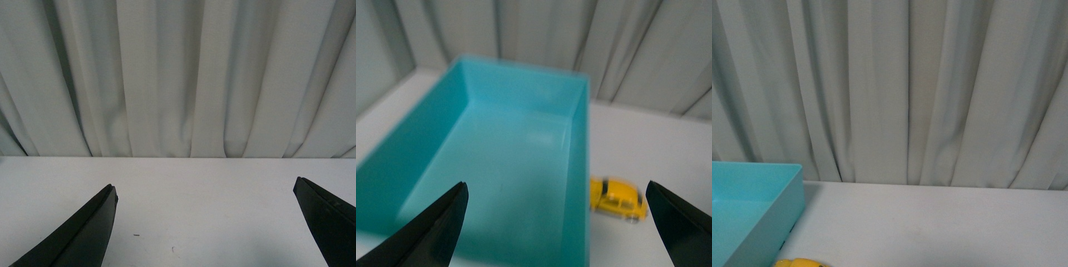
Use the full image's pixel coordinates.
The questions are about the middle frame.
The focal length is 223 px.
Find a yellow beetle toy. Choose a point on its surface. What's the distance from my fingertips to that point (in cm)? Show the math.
Where the fingertips would meet: pixel (553, 183), depth ≈ 10.2 cm
Yellow beetle toy: pixel (618, 199), depth ≈ 29.9 cm
Ahead = object depth - fingertip depth = 29.9 - 10.2 = 19.7 cm
Right of the fingertips ≈ 10.6 cm
Down from the fingertips ≈ 6.3 cm
Straight-line distance = √(ahead² + right² + down²) = √(19.7² + 10.6² + 6.3²) = 23.2 cm
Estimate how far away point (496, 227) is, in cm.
29.4
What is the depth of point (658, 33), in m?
0.370
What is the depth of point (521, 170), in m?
0.359
